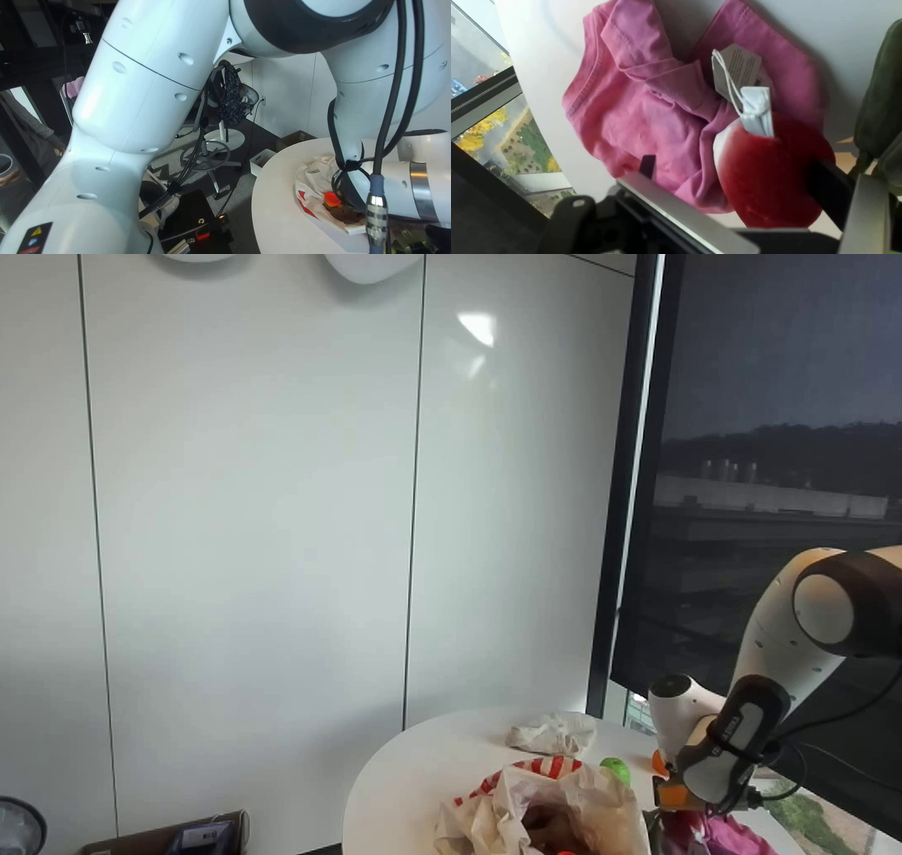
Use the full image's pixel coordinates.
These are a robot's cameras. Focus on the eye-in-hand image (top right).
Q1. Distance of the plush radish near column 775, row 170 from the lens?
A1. ~15.0 centimetres

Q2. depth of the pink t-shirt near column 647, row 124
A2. ~22.8 centimetres

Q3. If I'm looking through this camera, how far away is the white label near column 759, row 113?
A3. ~14.3 centimetres

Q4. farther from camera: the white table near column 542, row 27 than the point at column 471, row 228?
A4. no

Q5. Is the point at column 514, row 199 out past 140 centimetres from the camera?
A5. no

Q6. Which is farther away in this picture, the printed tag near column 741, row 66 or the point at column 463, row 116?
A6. the point at column 463, row 116

